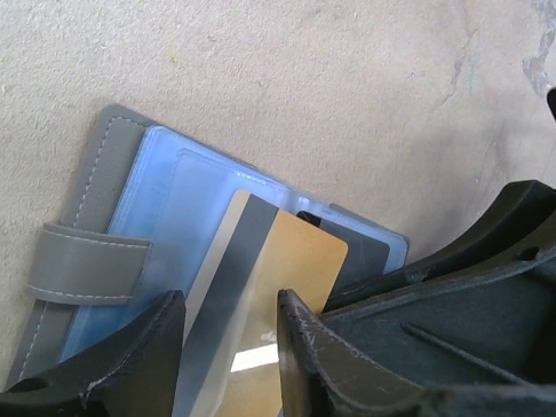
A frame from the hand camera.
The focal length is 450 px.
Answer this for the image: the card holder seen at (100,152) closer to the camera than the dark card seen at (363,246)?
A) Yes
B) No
A
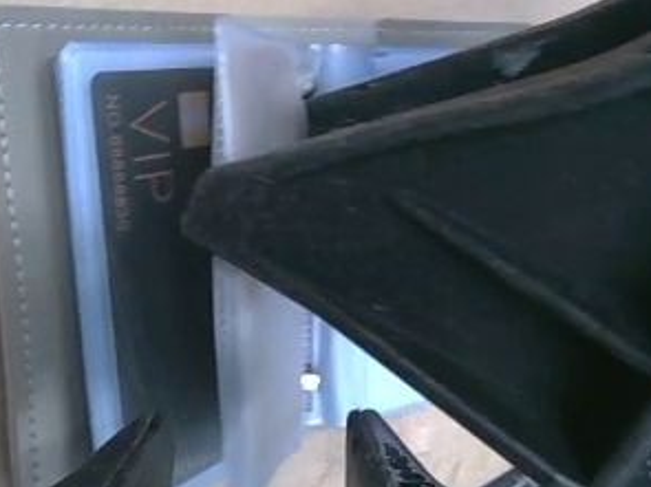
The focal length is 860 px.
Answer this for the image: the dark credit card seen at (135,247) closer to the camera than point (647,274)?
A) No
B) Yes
A
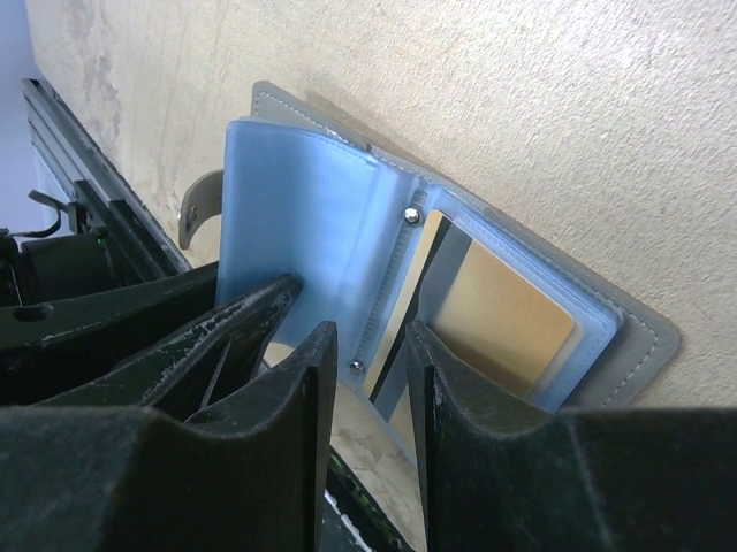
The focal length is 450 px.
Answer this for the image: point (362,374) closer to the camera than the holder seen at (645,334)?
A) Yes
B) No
B
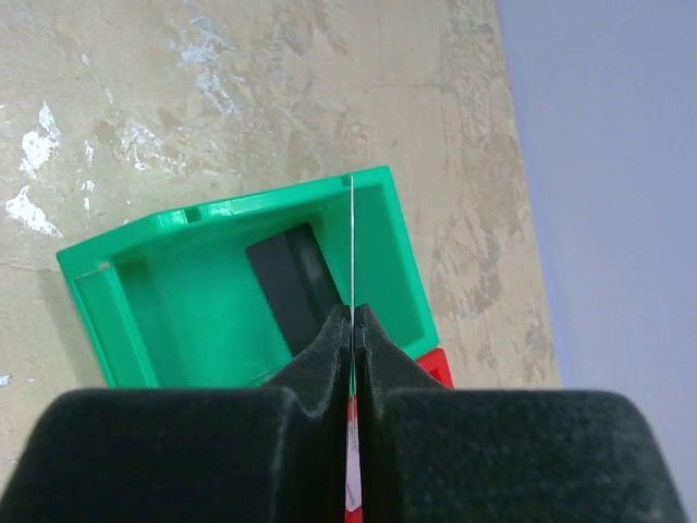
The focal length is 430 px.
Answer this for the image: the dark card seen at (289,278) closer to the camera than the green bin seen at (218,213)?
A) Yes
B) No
B
